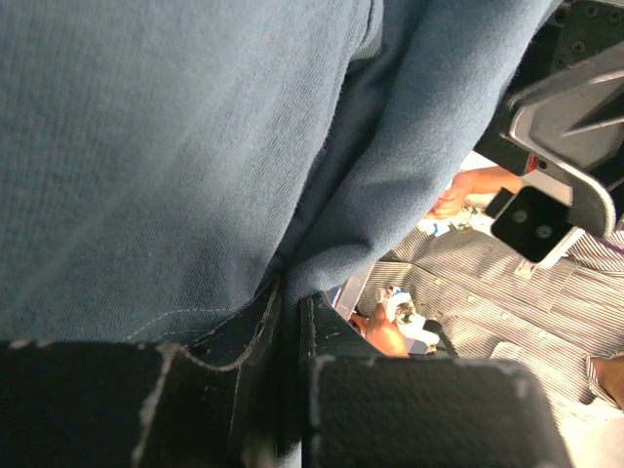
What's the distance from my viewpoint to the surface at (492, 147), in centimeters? around 24.5 centimeters
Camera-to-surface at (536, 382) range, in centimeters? around 3.3 centimeters
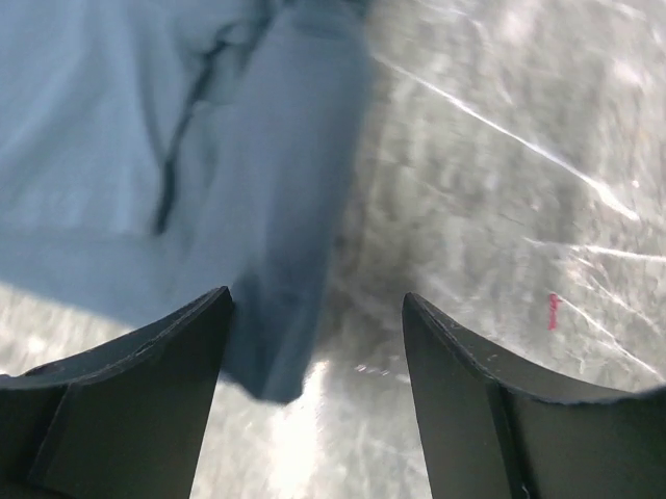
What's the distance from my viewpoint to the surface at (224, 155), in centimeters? around 19.6 centimeters
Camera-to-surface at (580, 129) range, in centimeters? around 18.7 centimeters
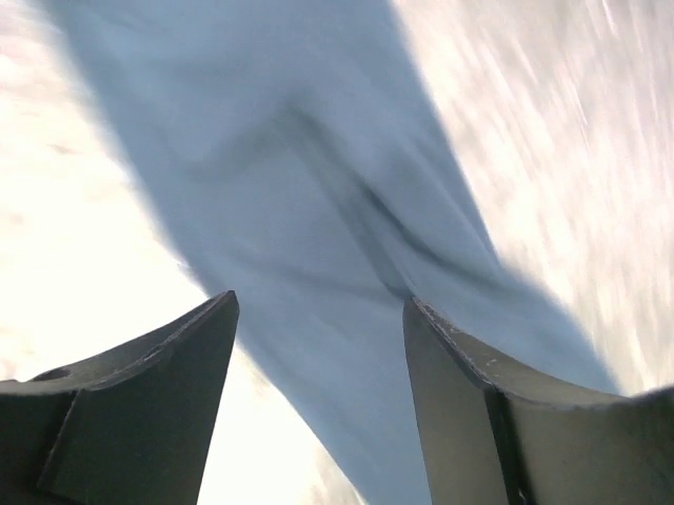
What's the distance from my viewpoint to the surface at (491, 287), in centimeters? around 35.1 centimeters
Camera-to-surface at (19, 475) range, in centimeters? around 5.4 centimeters
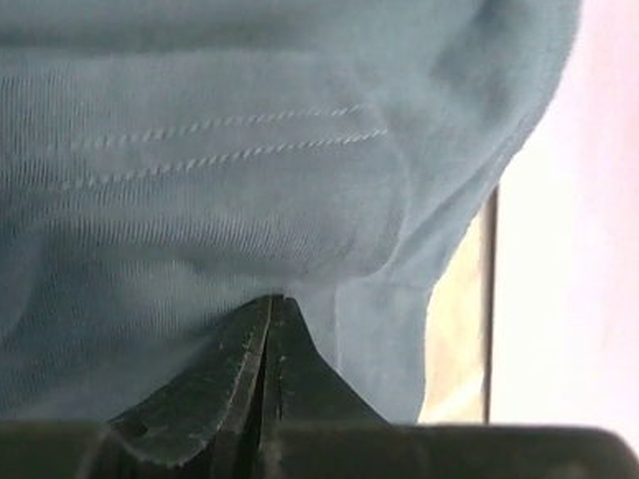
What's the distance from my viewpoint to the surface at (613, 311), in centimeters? around 24.2 centimeters
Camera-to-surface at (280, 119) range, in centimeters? around 13.1 centimeters
